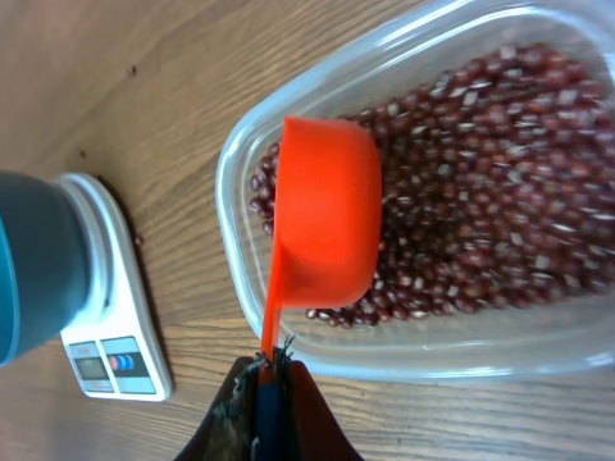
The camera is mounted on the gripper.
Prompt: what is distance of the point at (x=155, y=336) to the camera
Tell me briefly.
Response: About 35.1 cm from the camera.

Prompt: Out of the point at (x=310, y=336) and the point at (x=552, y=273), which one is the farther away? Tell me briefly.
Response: the point at (x=310, y=336)

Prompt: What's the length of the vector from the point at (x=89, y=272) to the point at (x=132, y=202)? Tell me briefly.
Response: The distance is about 6.9 cm.

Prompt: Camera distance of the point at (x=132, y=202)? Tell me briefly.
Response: The camera is 35.6 cm from the point at (x=132, y=202).

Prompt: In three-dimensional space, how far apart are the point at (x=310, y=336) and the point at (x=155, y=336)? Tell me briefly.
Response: The distance is about 21.5 cm.

